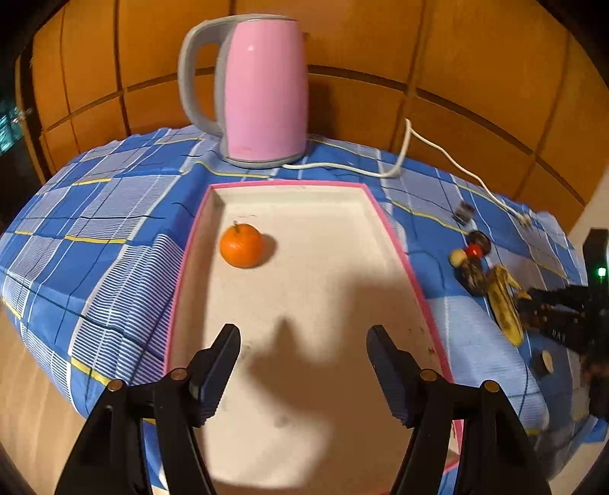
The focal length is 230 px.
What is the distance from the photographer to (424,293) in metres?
0.205

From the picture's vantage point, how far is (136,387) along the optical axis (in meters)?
0.064

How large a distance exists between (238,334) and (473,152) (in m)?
0.593

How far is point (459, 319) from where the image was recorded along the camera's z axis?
0.580ft

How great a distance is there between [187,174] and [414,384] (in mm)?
350

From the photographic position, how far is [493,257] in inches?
10.76

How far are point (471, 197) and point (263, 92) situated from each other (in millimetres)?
428

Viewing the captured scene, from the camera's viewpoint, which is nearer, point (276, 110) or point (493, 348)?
point (493, 348)

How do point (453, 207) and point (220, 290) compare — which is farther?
point (453, 207)

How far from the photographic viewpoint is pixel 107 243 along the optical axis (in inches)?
8.76

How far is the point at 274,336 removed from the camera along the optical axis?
0.172 meters

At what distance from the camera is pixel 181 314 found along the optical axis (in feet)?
0.505

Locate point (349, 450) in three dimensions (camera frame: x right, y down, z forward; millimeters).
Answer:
(32, 125, 119)

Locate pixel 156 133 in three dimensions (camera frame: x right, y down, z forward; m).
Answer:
(-0.396, -0.358, 0.466)

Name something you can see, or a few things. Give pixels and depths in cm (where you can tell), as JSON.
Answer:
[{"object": "pink kettle", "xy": [263, 95], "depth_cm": 24.8}, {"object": "pink-rimmed white tray", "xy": [400, 243]}, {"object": "orange tangerine", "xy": [241, 245], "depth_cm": 18.9}]

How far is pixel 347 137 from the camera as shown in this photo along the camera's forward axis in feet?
1.488

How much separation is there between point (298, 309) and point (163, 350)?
11.4 centimetres

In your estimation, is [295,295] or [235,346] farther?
[295,295]
